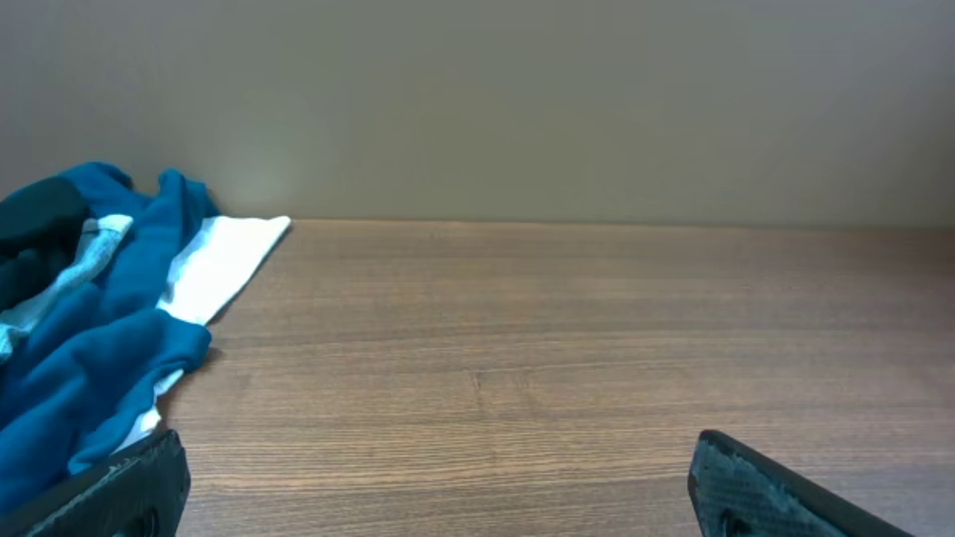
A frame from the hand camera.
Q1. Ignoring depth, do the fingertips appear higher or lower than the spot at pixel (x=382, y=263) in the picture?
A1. lower

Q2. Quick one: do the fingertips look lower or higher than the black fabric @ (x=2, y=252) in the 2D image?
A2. lower

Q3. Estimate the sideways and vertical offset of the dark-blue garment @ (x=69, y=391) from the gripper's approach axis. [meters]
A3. 0.21 m left; 0.12 m down

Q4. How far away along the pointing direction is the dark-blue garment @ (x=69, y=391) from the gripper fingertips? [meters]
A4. 0.16 m

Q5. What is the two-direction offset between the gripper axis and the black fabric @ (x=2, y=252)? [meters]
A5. 0.28 m left; 0.06 m down

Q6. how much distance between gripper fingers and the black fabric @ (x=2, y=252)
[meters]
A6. 0.37 m

